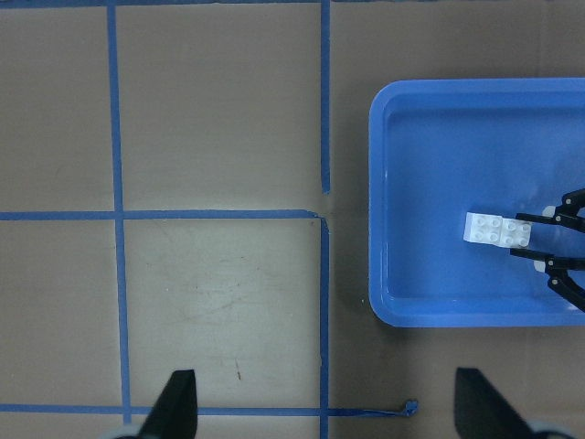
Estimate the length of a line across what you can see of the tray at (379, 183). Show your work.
Real span ≈ 26.5 cm
Edge pixels: (476, 79), (476, 326)
Apparent span = 326 − 79 = 247 px
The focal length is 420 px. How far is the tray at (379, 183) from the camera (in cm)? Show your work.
Depth = focal length × real span / apparent span = 420 × 26.5 / 247 = 45.1 cm
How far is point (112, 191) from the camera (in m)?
0.496
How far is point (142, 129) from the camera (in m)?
0.489
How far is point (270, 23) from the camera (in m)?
0.475
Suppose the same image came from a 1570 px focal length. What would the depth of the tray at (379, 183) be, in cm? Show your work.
Depth = focal length × real span / apparent span = 1570 × 26.5 / 247 = 168.4 cm
